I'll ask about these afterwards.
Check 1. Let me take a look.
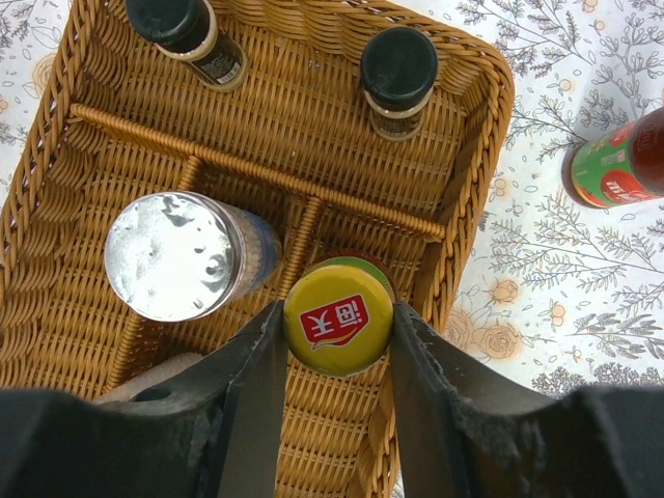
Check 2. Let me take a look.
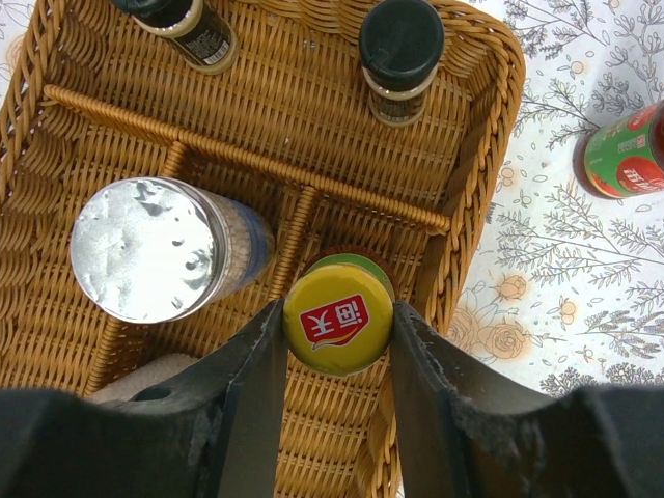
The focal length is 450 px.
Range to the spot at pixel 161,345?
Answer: The camera is 32.3cm from the spot at pixel 161,345.
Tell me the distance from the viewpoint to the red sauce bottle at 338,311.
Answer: That's 12.9cm.
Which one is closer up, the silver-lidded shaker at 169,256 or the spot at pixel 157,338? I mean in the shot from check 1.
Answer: Closer: the silver-lidded shaker at 169,256
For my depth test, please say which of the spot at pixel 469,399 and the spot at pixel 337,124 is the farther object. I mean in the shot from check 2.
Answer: The farther one is the spot at pixel 337,124.
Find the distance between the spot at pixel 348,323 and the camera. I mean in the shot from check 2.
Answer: The spot at pixel 348,323 sits about 12.9cm away.
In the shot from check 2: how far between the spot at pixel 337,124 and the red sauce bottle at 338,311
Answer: Close to 22.1cm.
